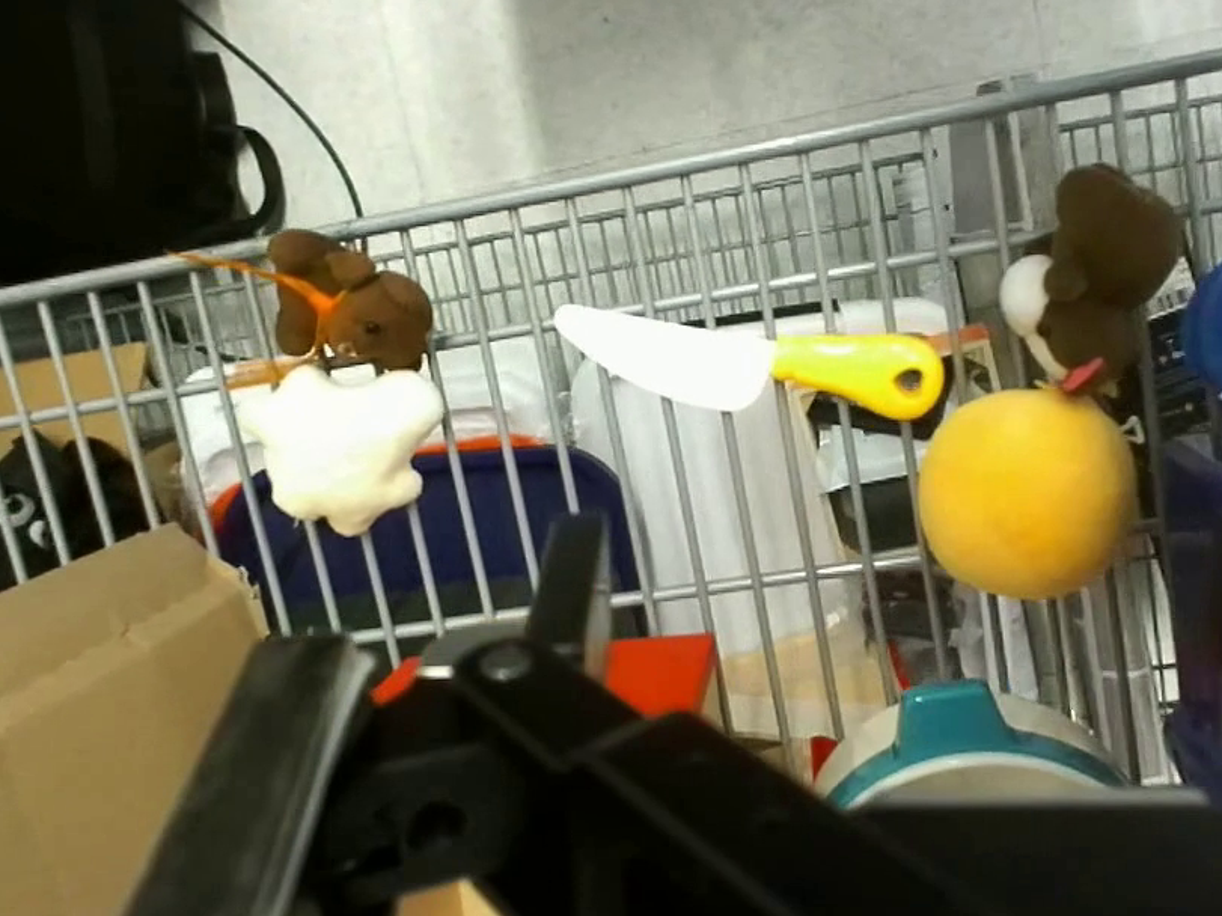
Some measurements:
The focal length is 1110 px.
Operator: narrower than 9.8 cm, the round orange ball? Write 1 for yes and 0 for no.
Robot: 1
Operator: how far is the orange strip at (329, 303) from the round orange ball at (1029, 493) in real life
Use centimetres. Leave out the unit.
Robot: 22.9
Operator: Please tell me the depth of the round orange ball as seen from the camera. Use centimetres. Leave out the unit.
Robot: 32.0
